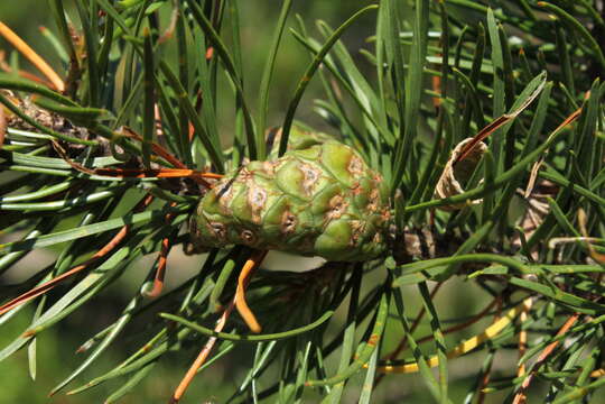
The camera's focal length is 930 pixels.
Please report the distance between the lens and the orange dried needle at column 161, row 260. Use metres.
0.201
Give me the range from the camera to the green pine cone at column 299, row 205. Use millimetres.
191
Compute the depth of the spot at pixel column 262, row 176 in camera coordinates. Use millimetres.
192
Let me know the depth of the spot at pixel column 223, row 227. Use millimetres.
193
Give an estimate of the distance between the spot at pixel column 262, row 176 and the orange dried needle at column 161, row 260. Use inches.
1.2
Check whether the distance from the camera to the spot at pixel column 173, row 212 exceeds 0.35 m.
no
